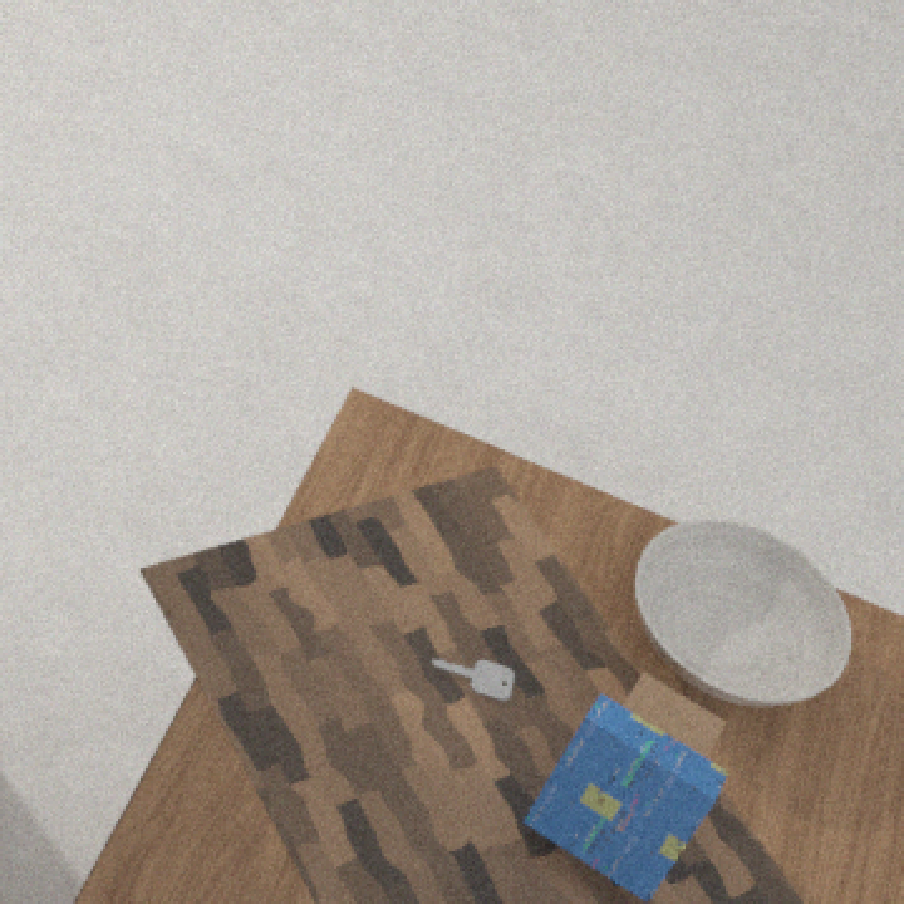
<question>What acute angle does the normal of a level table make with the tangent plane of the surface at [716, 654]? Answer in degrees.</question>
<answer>around 90°</answer>
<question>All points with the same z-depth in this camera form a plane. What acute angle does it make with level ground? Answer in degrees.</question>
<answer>around 44°</answer>
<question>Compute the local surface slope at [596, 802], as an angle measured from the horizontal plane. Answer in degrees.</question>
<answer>around 68°</answer>
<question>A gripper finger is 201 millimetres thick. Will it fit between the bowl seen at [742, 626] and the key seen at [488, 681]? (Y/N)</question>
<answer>N</answer>
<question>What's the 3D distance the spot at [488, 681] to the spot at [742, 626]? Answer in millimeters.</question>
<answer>around 201 millimetres</answer>
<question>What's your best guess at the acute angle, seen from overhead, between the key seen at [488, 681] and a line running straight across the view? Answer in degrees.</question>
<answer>around 11°</answer>
